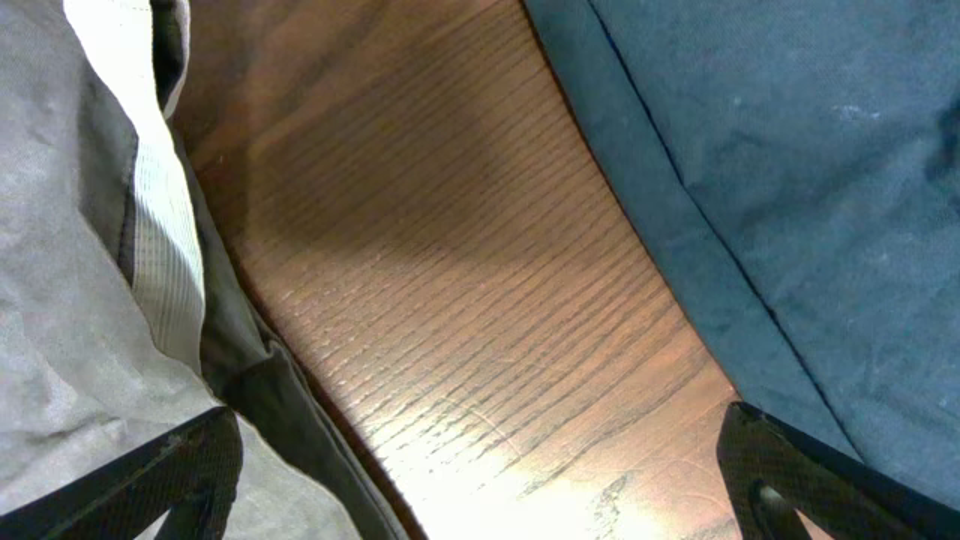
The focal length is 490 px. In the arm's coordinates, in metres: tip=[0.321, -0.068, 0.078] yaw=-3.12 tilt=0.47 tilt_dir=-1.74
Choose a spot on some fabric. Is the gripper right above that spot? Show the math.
Fabric: at (768, 110)
Going straight down, the gripper lands at: (453, 369)
Gap right in the image ≈ 0.117 m
Gap up in the image ≈ 0.098 m
Image right, in the arm's axes = (cos(yaw), sin(yaw)) = (cos(-3.12), sin(-3.12)) = (-1.000, -0.022)
Image up, in the arm's axes = (-sin(yaw), cos(yaw)) = (0.022, -1.000)
Move = gap right × image right + gap up × image up = 0.117 × (-1.000, -0.022) + 0.098 × (0.022, -1.000) = (-0.115, -0.101) m
New position = tip + move = (0.321, -0.068) + (-0.115, -0.101) = (0.206, -0.169) m
Distance to move = √((-0.115)² + (-0.101)²) = 0.153 m
Lined up (within 0.02 m)? 0.153 ≥ 0.02, so no
